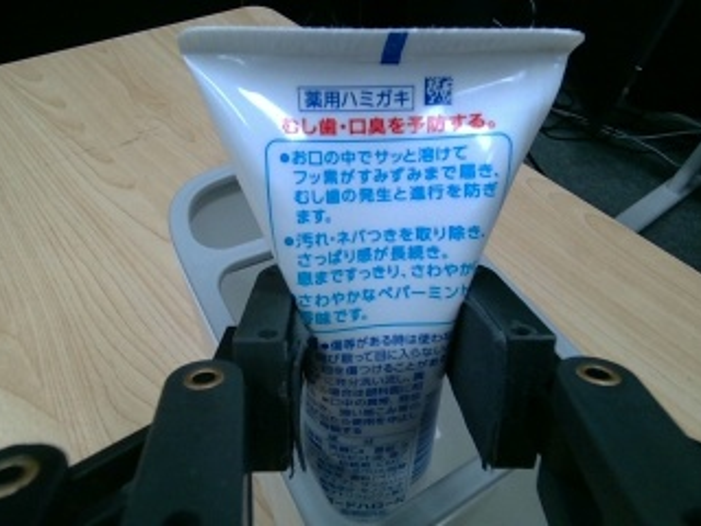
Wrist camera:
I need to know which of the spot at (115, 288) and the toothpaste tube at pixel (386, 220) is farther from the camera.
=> spot at (115, 288)
